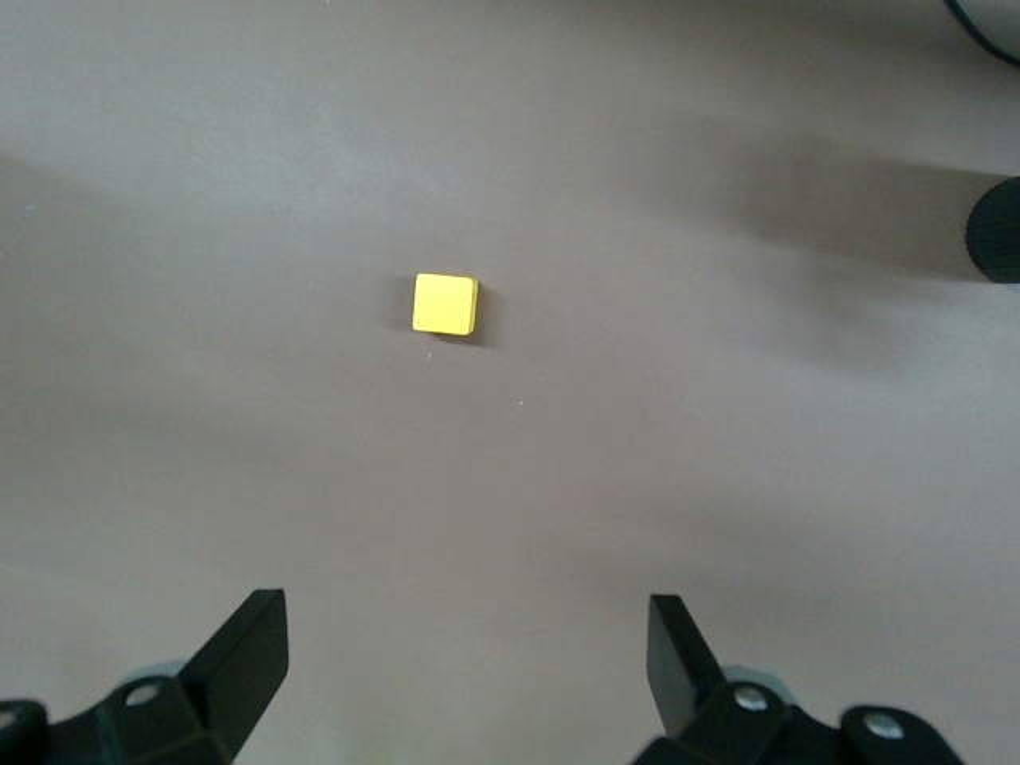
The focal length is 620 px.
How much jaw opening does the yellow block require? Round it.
5 cm

